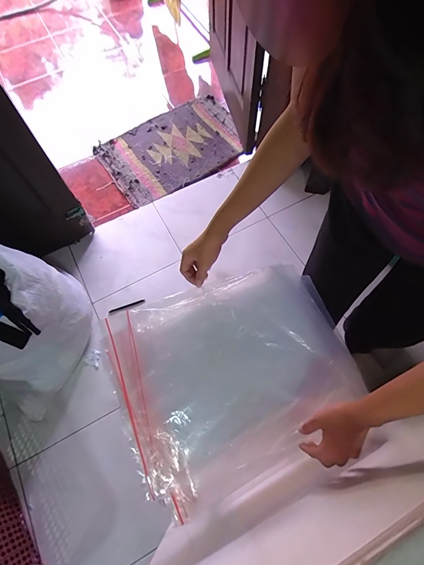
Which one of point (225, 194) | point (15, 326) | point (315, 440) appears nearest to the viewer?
point (315, 440)

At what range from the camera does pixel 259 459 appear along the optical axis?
1.564 feet

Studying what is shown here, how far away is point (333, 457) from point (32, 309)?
2.511 feet

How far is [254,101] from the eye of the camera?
3.968 ft

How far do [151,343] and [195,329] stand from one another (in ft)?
0.260

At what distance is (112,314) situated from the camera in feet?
3.808

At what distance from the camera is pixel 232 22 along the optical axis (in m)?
1.286

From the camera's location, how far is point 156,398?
1.628ft

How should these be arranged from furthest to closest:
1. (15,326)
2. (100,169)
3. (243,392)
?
1. (100,169)
2. (15,326)
3. (243,392)

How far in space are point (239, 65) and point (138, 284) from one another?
39.52 inches

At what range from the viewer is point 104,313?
3.758 ft

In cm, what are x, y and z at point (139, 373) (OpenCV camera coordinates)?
(-12.1, 15.1, 51.2)

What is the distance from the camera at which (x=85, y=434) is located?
996 millimetres

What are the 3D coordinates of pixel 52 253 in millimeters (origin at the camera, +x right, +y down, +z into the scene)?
(-635, -116, 1226)

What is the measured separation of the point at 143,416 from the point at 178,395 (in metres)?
0.064

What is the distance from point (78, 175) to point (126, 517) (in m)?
1.449

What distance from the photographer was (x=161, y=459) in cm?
47.3

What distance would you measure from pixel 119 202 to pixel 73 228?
0.348m

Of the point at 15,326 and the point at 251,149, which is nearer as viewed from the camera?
the point at 15,326

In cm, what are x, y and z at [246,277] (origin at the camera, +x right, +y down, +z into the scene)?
(6.7, -0.9, 59.4)

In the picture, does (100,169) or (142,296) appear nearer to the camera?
(142,296)

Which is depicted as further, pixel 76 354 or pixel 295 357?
pixel 76 354

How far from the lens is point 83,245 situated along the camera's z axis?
1.274 m
